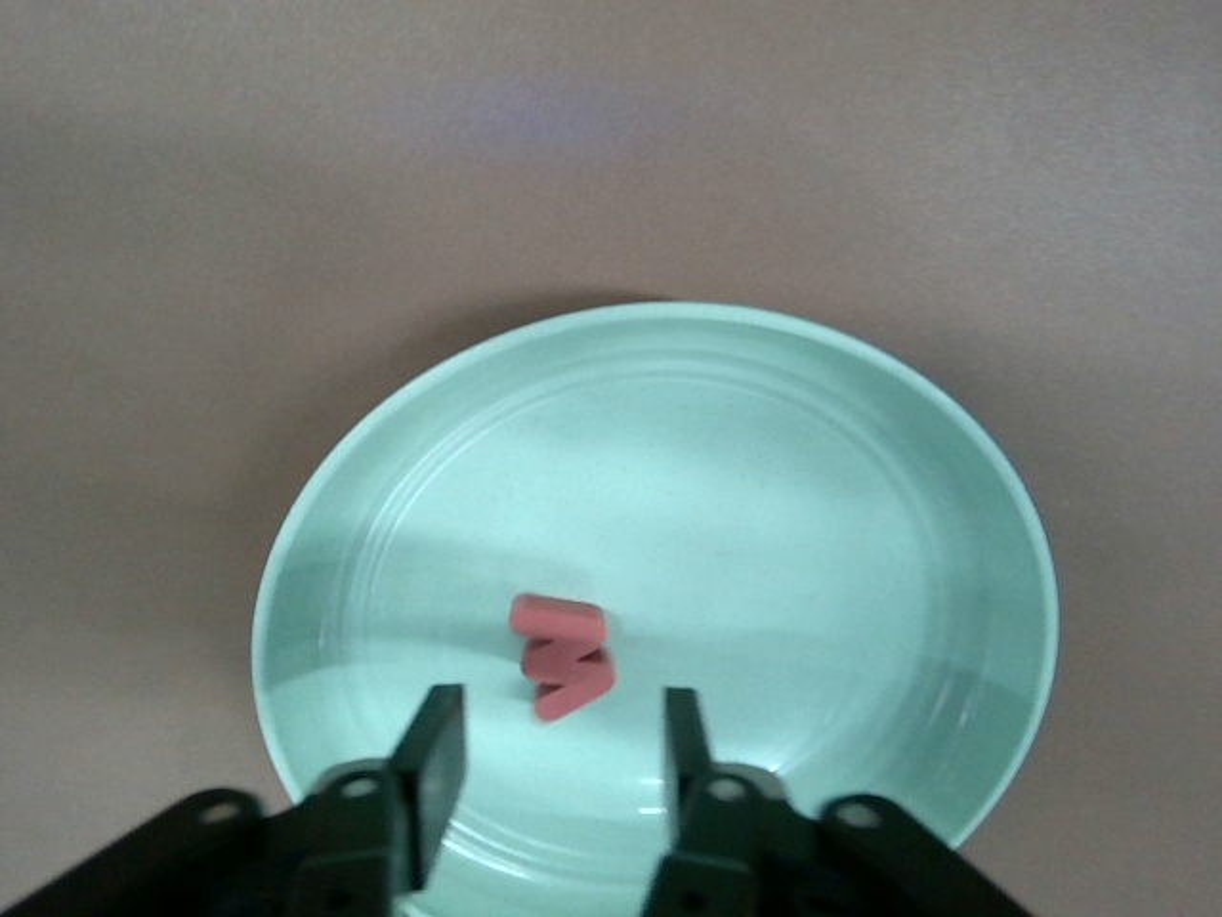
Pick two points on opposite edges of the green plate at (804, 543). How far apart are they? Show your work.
Actual size ~ 18.7 cm
Edges: (255, 689), (1035, 519)
Size in the image = sqrt((1035 - 255)**2 + (689 - 519)**2) = 798 px
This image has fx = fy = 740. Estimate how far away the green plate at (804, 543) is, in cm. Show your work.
Distance = focal length * actual size / size in the image = 740 * 18.7 / 798 = 17.3 cm
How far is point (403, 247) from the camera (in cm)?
16.8
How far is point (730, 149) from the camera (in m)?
0.164
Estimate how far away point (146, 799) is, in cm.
22.0
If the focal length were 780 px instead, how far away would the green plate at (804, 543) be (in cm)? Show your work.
Distance = focal length * actual size / size in the image = 780 * 18.7 / 798 = 18.3 cm
